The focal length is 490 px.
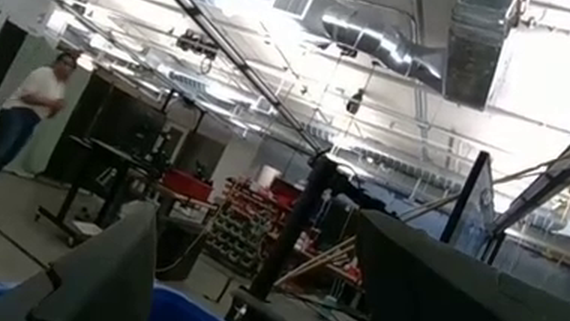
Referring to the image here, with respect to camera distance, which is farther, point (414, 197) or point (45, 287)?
point (414, 197)

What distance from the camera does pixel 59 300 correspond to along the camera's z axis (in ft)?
0.200

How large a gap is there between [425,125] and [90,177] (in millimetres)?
3643

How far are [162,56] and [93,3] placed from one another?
1.004 m

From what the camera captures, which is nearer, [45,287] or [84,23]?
[45,287]

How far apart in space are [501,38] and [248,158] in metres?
3.260

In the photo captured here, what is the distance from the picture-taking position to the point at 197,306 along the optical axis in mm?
653

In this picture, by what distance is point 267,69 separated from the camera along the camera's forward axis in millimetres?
5754

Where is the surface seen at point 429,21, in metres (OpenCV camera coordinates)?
(1.073, -1.049, 3.815)

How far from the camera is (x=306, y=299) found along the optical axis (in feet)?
4.652

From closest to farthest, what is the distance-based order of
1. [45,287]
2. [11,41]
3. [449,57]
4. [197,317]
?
[45,287]
[197,317]
[449,57]
[11,41]

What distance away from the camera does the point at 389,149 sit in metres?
5.741

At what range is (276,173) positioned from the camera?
5684mm

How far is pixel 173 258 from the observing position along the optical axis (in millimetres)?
4515

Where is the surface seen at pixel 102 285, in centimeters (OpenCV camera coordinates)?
(-2.6, 1.8, 6.6)

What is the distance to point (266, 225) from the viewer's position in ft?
17.730

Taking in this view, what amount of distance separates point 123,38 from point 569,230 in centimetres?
526.8

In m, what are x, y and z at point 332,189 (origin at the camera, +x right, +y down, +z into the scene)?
(0.113, 0.073, 1.255)

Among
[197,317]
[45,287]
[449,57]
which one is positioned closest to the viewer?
[45,287]

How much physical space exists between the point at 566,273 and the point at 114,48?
551.9 centimetres

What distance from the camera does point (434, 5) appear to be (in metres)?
3.618

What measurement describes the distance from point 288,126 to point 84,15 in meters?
2.718

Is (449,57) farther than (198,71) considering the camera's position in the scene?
No
